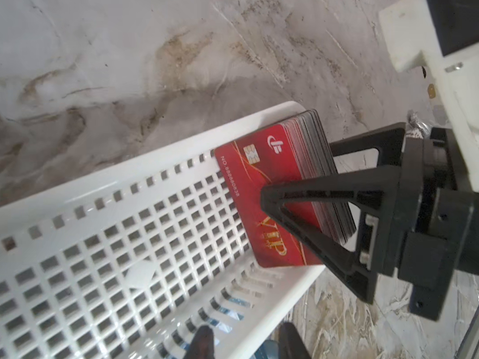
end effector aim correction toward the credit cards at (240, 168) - Left by 1mm, up by 4mm.
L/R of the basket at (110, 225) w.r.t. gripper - Left.
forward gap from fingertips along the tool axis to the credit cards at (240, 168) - 109mm.
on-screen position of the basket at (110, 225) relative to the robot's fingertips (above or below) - Above.
